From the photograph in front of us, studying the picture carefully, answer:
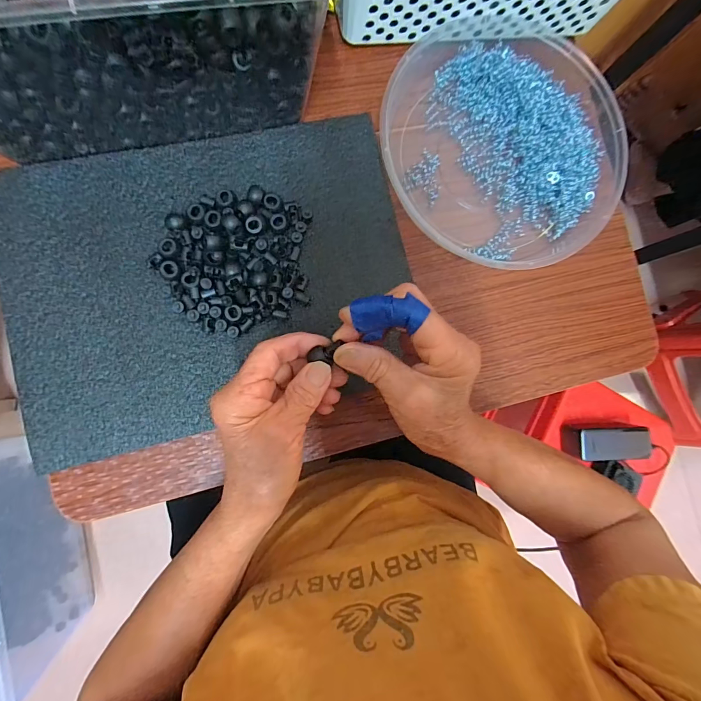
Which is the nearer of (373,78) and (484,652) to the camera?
(484,652)

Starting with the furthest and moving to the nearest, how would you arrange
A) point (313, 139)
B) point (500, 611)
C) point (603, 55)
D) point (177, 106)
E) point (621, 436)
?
point (603, 55) → point (621, 436) → point (313, 139) → point (177, 106) → point (500, 611)

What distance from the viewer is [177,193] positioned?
0.31m

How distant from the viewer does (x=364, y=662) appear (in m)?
0.20

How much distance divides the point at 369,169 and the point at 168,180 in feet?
0.59

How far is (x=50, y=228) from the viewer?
29.1 centimetres

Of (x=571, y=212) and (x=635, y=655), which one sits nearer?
(x=635, y=655)

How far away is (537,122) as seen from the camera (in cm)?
34.5

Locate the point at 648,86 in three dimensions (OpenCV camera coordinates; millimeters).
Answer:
(688, -611, 828)

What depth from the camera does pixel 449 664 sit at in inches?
7.61

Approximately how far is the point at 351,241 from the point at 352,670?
30.6cm

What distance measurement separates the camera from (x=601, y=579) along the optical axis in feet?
0.92

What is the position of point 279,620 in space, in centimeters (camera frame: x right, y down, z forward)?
(-4.6, 17.3, 23.0)

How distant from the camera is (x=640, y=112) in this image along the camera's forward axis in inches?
33.97

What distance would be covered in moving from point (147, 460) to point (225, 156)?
0.891ft

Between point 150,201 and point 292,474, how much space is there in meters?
0.26

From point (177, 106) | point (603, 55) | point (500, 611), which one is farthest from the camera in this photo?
point (603, 55)

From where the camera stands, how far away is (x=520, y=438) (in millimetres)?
280

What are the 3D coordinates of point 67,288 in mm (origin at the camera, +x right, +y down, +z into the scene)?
(-232, -51, 289)

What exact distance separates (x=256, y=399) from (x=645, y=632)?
0.26 metres

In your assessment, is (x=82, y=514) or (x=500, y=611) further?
(x=82, y=514)

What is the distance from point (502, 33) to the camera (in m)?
0.35

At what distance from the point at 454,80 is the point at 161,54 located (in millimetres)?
265
